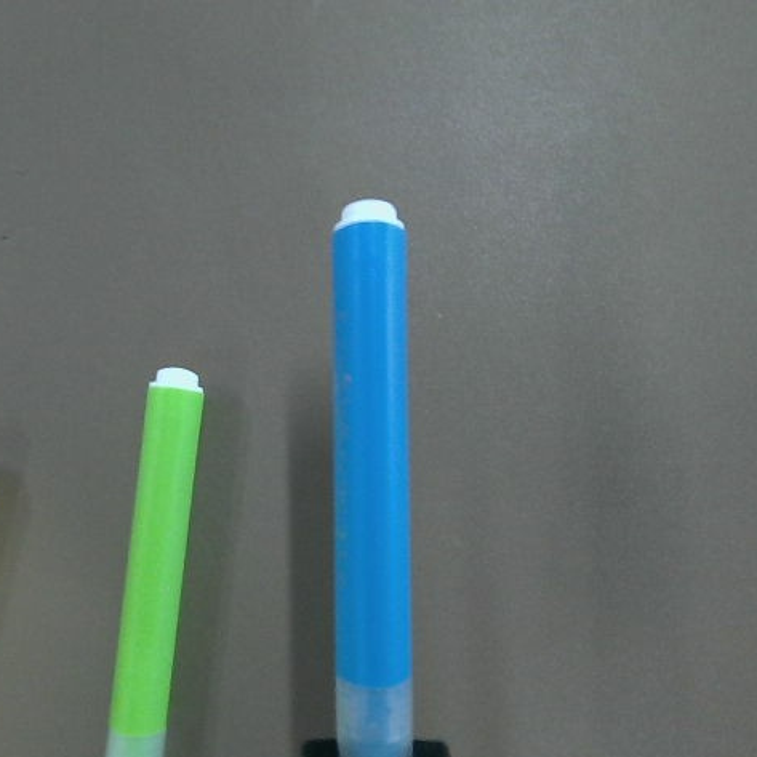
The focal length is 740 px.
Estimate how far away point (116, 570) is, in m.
0.213
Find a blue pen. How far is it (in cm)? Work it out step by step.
Position in the image: (368, 240)
Opposite edges: (334, 484), (408, 483)
Span in the image = √((408 - 334)² + (484 - 483)²) = 74 px
Actual span ≈ 1.5 cm
Distance from the camera = focal length · actual span / span in the image = 740 · 1.5 / 74 = 15.0 cm
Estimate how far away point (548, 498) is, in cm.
20.6
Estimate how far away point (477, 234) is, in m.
0.219
